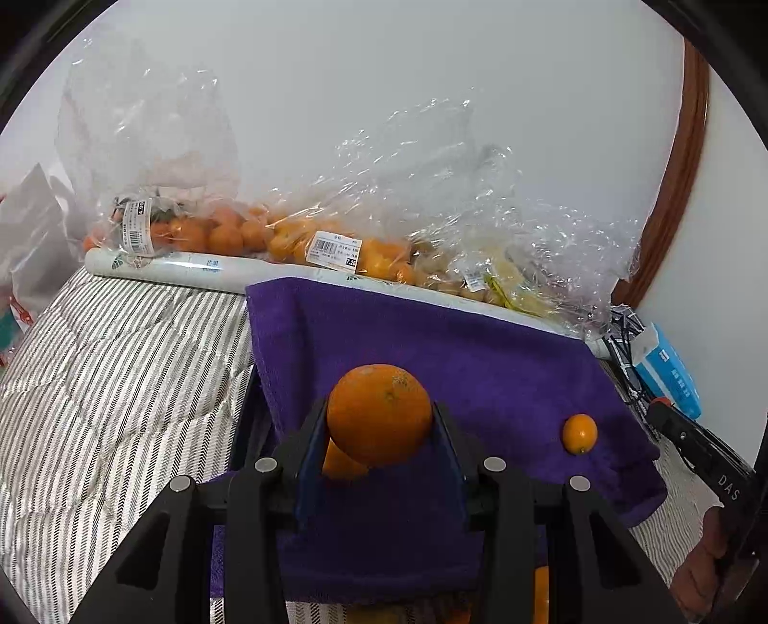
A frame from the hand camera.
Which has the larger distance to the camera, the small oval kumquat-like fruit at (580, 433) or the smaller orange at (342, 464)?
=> Looks like the small oval kumquat-like fruit.
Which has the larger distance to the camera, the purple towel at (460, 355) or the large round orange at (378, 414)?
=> Looks like the purple towel.
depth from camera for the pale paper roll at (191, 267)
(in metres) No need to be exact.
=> 0.22 metres.
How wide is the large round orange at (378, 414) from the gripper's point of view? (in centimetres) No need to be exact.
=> 4 centimetres, roughly.
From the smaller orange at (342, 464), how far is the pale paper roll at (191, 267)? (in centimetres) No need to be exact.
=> Roughly 21 centimetres in a straight line.
